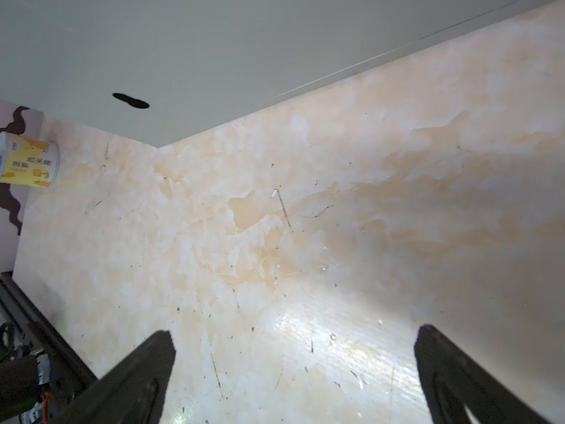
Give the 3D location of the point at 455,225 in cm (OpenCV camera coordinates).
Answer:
(9.2, 0.7, 13.1)

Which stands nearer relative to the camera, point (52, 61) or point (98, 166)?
point (52, 61)

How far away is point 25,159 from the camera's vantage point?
1.325ft

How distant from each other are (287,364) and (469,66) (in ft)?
0.676

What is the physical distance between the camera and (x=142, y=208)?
292mm

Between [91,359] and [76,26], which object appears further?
[91,359]

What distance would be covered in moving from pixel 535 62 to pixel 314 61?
113mm

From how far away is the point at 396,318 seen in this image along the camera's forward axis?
0.145 meters

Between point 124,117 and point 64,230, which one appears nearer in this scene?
point 124,117

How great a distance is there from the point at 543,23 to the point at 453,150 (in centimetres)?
6.8

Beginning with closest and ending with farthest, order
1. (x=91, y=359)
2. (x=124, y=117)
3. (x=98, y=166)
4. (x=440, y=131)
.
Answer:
(x=440, y=131)
(x=124, y=117)
(x=91, y=359)
(x=98, y=166)

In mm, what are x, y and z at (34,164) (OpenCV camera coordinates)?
(-393, -72, 414)

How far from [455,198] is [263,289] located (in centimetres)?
13.9

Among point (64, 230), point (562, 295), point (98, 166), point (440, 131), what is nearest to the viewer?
point (562, 295)

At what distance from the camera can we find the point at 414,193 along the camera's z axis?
5.60 inches

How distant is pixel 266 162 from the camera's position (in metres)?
0.202

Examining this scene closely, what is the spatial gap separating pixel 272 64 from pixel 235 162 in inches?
3.51

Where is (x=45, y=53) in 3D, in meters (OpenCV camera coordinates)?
(-0.130, -0.082, 0.140)

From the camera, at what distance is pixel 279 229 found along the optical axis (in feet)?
0.626

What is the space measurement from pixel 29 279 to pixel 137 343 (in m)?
0.343

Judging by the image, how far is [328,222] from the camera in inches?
6.70

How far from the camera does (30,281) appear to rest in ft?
1.510

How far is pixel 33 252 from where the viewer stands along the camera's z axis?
0.465 m
